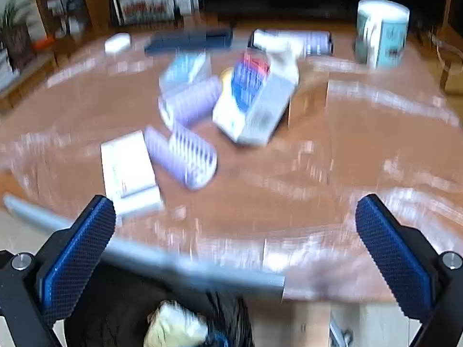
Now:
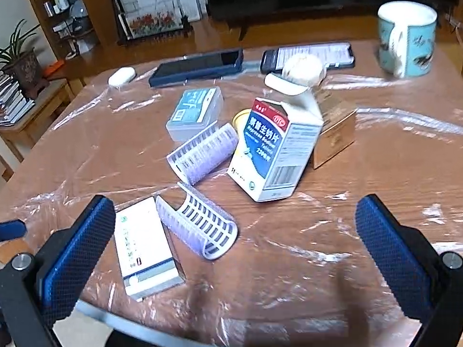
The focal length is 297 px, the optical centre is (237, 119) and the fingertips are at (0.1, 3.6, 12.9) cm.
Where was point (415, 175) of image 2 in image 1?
[378, 138]
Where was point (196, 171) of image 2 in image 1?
[183, 118]
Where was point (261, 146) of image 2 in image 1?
[244, 90]
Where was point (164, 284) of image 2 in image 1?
[146, 208]
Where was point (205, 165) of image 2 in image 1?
[191, 113]
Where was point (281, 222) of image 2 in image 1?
[256, 163]
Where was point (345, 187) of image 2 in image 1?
[314, 141]
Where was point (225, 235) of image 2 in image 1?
[205, 167]
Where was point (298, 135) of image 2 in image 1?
[277, 87]
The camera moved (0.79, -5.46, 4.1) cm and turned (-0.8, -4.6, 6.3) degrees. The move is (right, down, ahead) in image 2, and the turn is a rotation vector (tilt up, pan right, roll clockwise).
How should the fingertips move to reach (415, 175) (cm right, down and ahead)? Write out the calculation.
In image 1: (378, 138)
Lens distortion: too large to triangulate
Estimated depth ~ 24.4 cm
Right of the camera ~ 17.2 cm
Down from the camera ~ 5.4 cm
Offset = (right, down, depth) - fingertips = (17.2, 5.4, 24.4) - (0.1, 3.6, 12.9) = (17.1, 1.8, 11.5) cm
Between the fingers? no
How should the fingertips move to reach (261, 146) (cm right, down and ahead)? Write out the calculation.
In image 1: (244, 90)
Lens distortion: small
Corrected for the turn = (244, 90) rotated by (0.8, 4.6, -6.3) degrees = (264, 84)
Shift in y = 84 - 146 = -62 px
Pixels from centre = 84 - 119 = -35 px
Depth = (focal length * move down - pixels from centre * move ahead) / shift = (297 * (-5.46) - (-35) * 4.1) / (-62) = (-1621.62 - (-143.5)) / (-62) = -1478.12 / (-62) = 23.8 cm
Right of the camera = (x - centre x) * depth / focal length = (261 - 237) * 23.8 / 297 = 1.9 cm
Down from the camera = (y - centre y) * depth / focal length = (146 - 119) * 23.8 / 297 = 2.2 cm
Offset = (right, down, depth) - fingertips = (1.9, 2.2, 23.8) - (0.1, 3.6, 12.9) = (1.8, -1.4, 10.9) cm
Between the fingers? no
